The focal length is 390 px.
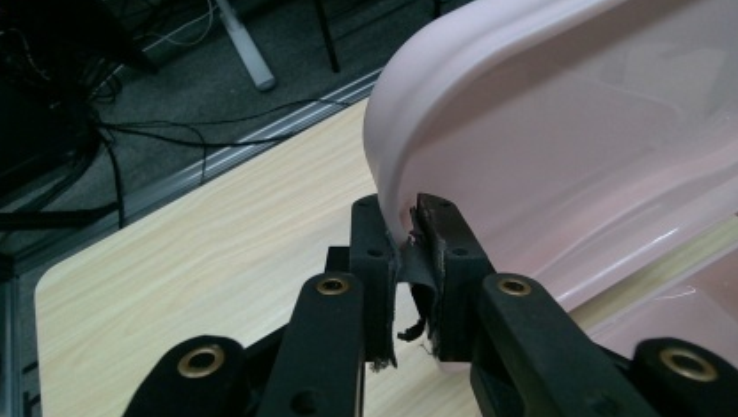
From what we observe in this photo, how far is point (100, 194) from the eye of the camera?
1.247 meters

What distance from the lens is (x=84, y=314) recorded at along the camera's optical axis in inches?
14.28

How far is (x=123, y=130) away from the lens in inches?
53.60

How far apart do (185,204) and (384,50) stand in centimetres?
114.2

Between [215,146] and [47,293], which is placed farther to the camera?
[215,146]

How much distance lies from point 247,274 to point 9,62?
154.8 cm

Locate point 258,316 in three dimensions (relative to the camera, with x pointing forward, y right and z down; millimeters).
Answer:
(336, -97, 95)

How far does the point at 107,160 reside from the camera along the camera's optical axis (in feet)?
4.303

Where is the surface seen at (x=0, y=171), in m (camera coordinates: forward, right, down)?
(1.176, -1.136, -0.115)

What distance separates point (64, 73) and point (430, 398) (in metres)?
1.743

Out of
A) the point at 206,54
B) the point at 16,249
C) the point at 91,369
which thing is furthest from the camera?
the point at 206,54

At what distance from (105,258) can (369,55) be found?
1175mm

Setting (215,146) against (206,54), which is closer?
(215,146)

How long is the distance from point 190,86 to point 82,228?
0.618 meters

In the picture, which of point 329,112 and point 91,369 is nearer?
point 91,369

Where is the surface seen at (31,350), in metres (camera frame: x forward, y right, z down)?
(1.029, -0.912, 0.383)

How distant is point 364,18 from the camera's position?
1.463 m

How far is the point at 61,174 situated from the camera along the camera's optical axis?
4.232ft

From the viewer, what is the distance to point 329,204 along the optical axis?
37.8 centimetres

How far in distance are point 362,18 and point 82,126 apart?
3.463 ft

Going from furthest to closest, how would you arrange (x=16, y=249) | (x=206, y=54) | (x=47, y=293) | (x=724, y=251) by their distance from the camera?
1. (x=206, y=54)
2. (x=16, y=249)
3. (x=47, y=293)
4. (x=724, y=251)

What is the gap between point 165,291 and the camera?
361mm

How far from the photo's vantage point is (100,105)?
1456 mm
